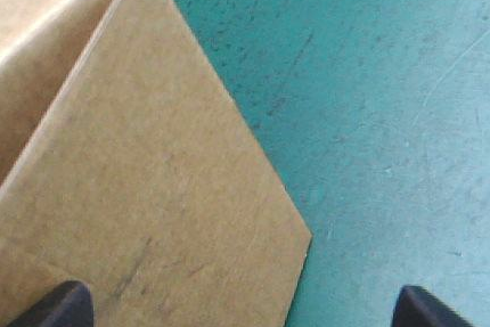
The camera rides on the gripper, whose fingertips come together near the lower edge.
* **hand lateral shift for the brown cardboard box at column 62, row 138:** left: 35mm
